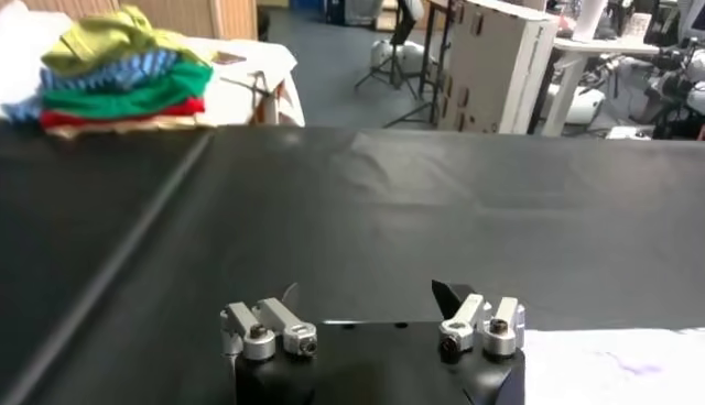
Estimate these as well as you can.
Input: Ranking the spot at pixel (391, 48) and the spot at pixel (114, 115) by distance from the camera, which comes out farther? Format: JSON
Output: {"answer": "spot at pixel (391, 48)"}
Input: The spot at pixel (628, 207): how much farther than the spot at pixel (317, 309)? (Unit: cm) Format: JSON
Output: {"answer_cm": 14.3}
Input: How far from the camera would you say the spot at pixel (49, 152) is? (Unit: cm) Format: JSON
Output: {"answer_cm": 47.7}
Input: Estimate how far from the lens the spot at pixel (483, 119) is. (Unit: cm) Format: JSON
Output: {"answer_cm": 145.8}
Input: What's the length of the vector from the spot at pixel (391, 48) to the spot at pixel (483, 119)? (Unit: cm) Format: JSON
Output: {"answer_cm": 242.3}
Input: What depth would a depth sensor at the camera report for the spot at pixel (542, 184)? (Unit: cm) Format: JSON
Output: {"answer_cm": 46.6}
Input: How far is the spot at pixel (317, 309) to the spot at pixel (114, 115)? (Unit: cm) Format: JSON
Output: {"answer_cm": 44.5}
